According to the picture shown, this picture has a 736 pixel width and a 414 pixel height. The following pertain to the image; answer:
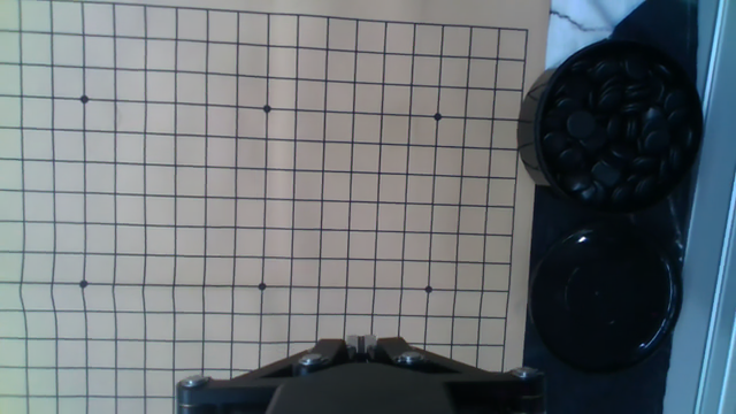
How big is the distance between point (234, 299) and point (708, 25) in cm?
44.6

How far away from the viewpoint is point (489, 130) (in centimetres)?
41.9

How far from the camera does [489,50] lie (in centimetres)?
41.2

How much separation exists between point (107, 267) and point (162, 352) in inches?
3.13

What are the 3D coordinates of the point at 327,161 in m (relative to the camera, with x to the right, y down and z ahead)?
(-0.035, -0.032, 0.410)

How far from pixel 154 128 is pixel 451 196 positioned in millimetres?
237

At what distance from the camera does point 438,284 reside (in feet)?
1.40

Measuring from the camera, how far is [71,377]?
16.09 inches

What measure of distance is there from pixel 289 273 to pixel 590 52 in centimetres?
28.1

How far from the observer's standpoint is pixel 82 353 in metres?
0.41

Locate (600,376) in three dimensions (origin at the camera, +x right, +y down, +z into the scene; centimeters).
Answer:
(19.7, 15.0, 44.9)

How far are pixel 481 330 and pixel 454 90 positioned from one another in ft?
0.65

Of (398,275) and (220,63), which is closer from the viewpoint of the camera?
(220,63)

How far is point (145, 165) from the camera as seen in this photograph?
1.305 feet

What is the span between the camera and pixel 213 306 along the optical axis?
0.41 metres

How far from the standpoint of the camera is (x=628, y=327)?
1.450 feet

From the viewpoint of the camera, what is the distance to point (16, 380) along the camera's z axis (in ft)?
1.33

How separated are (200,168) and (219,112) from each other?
46 millimetres

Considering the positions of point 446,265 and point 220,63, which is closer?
point 220,63

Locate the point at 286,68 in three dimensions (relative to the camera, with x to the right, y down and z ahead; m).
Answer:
(-0.065, -0.103, 0.400)
